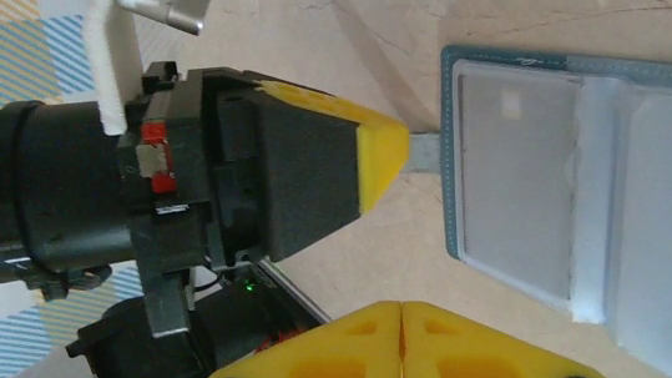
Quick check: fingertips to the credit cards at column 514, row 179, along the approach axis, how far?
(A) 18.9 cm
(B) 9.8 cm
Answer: (B)
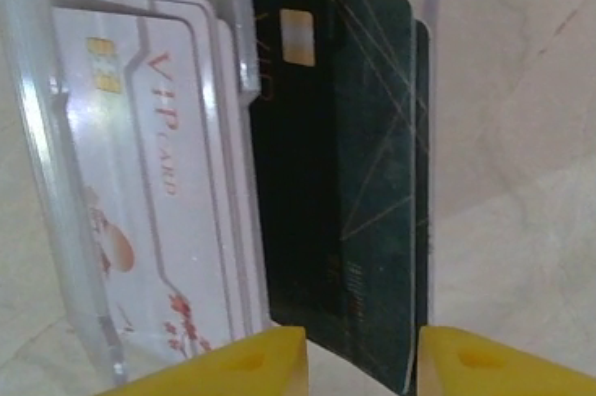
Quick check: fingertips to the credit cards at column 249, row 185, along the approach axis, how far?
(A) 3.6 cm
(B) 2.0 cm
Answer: (A)
